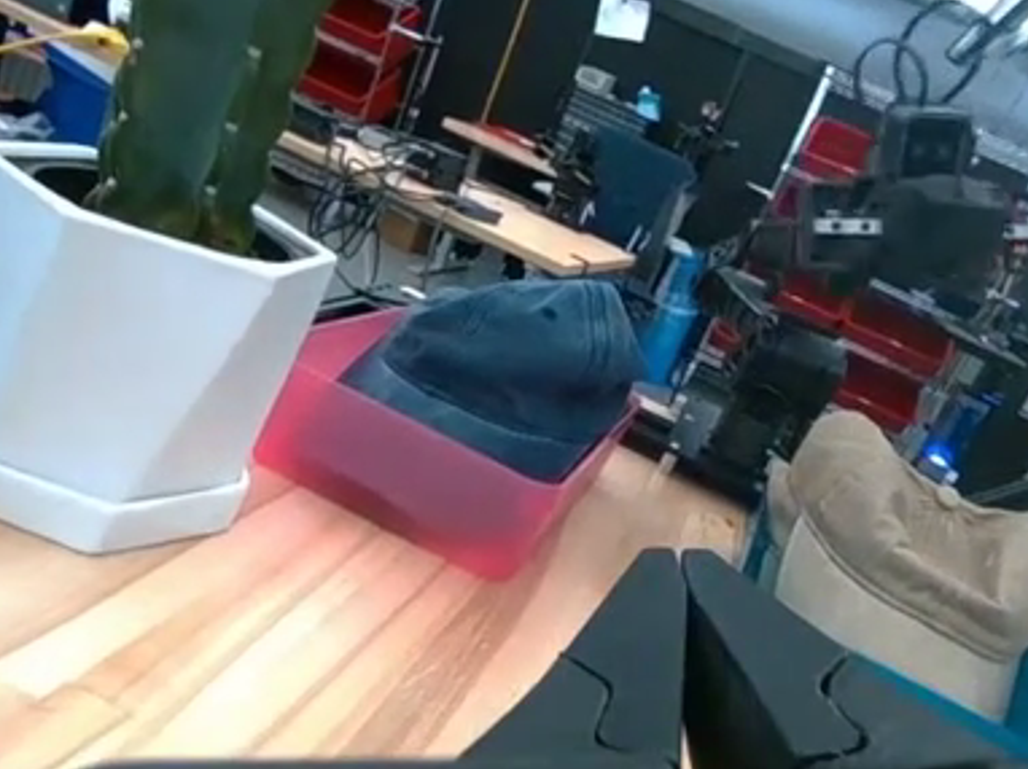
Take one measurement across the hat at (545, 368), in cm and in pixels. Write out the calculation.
Real size ≈ 14.5 cm
Edge pixels: (422, 307), (626, 409)
Size in pixels = √((626 − 422)² + (409 − 307)²) = 228 px
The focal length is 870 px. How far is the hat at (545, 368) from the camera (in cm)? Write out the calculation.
Distance from the camera = focal length × real size / size in pixels = 870 × 14.5 / 228 = 55.3 cm
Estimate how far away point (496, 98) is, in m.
5.009
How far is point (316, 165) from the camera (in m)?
2.140
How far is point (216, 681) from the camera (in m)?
0.338
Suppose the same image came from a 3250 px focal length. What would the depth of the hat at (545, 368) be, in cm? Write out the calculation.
Distance from the camera = focal length × real size / size in pixels = 3250 × 14.5 / 228 = 206.7 cm
